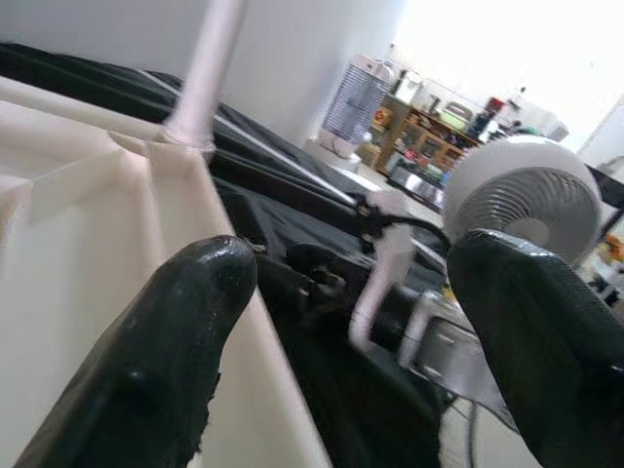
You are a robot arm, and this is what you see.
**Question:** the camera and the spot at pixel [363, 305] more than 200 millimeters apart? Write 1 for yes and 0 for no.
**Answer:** 1

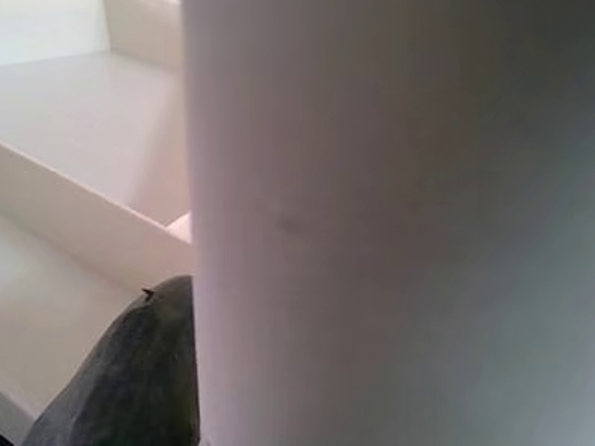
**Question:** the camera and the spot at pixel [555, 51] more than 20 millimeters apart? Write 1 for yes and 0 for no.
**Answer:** 1

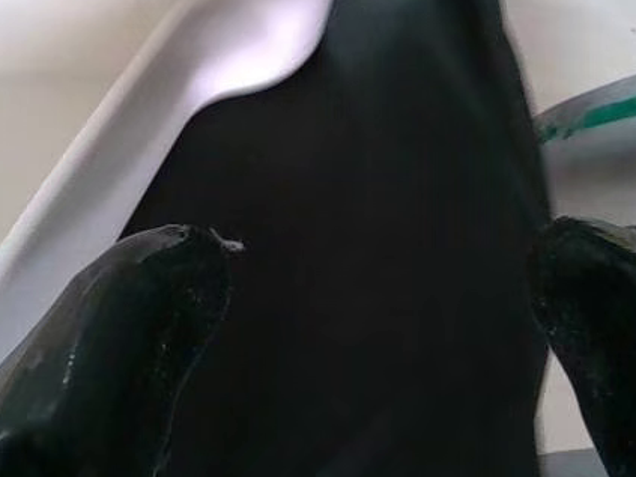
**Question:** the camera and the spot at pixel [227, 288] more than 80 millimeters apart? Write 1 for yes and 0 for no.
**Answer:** 1

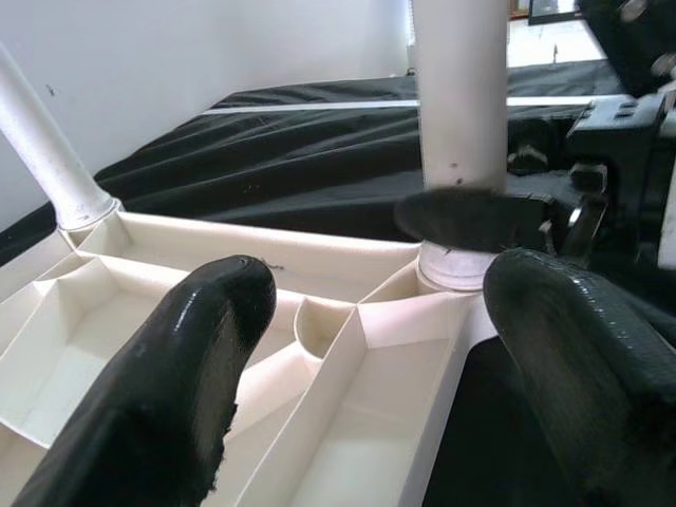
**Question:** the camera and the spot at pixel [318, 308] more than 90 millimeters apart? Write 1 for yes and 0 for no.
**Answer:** 1

